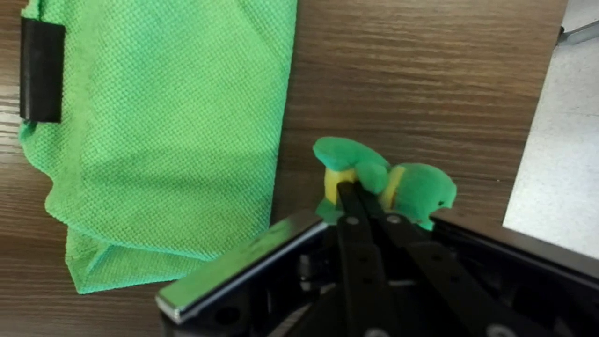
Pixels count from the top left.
Query: Moving a pointer leftward across the image, is the green toy at column 414, row 188 reached after the black tag at column 42, row 34?
Result: no
Query: Which edge of the photo, right or left, is the green toy at column 414, row 188 farther from?
Result: left
Query: With y pointing up, when moving the mouse from the black tag at column 42, row 34 to the green toy at column 414, row 188, is the vertical offset negative or positive?
Result: negative
Query: Is the black tag at column 42, row 34 less or more of a hazard to an arm working on the right side of the view than to one on the left?
Result: less
